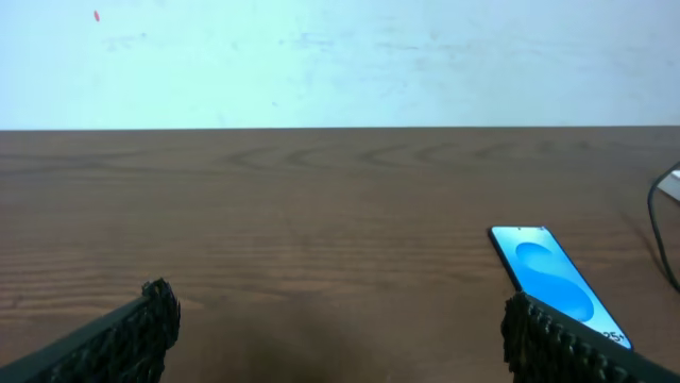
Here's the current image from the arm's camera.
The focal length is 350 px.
<question>Tell me the distance from the camera to pixel (232,170).</question>
<answer>approximately 48.2 cm</answer>
<question>How far is pixel (15,159) from where the picture was taken?</question>
<answer>approximately 46.5 cm</answer>
<question>Work out how far pixel (310,29) is from the camera's viewpoint.</question>
<answer>approximately 51.6 cm</answer>
<question>From where this photo was taken, how far away is pixel (532,125)?</question>
<answer>approximately 68.1 cm</answer>
<question>the depth at pixel (357,206)?</question>
<answer>approximately 43.6 cm</answer>
<question>Say the depth of pixel (572,165).</question>
<answer>approximately 56.9 cm</answer>
<question>How far does the camera sit from pixel (618,160)?</question>
<answer>approximately 59.7 cm</answer>
